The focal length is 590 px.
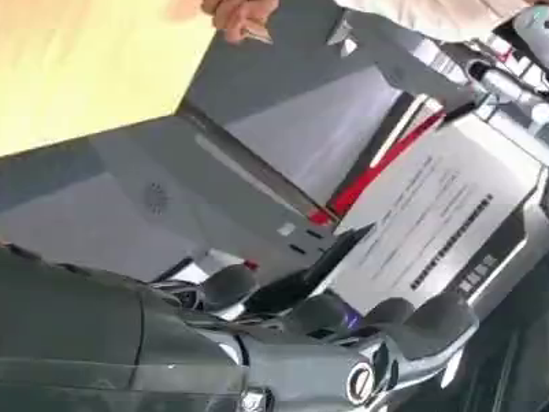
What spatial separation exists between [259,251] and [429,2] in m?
0.87

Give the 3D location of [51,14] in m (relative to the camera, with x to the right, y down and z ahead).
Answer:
(-0.191, -0.166, 0.515)

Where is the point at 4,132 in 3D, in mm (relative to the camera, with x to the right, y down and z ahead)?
(-252, -71, 575)

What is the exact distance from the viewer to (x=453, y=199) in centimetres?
685.0

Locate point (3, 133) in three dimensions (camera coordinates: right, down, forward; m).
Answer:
(-0.253, -0.069, 0.575)

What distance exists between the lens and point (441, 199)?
692.2 cm

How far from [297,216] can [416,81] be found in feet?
7.42

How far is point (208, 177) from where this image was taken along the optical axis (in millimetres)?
1784

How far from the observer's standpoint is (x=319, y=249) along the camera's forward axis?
1.61 m

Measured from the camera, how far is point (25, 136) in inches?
23.93

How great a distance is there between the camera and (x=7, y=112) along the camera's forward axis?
56.0 centimetres

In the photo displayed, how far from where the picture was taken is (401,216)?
719.8 cm

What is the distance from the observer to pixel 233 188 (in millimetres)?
1764

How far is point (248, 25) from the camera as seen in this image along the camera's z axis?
65.5 centimetres
